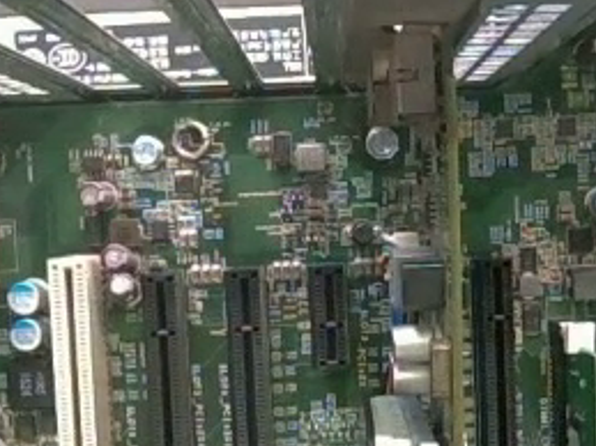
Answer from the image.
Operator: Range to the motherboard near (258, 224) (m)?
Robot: Around 0.230 m
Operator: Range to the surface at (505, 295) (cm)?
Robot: Around 22.3 cm
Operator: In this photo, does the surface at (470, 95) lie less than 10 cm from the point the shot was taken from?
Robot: Nope
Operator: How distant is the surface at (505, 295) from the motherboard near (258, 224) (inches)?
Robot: Around 2.5 in
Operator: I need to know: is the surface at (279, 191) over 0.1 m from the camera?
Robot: Yep
